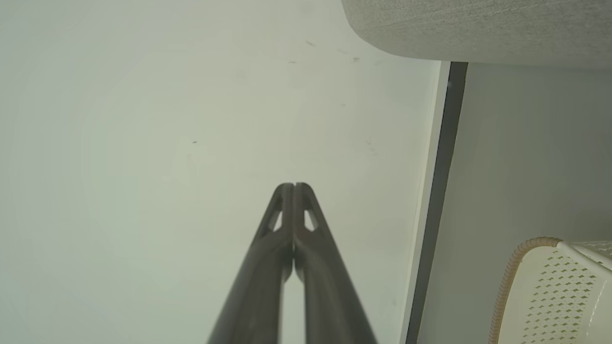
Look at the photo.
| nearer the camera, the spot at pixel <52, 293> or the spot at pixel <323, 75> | the spot at pixel <323, 75> |
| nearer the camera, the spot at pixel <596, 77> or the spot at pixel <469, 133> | the spot at pixel <596, 77> |
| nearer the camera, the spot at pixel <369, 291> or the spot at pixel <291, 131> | the spot at pixel <291, 131> |
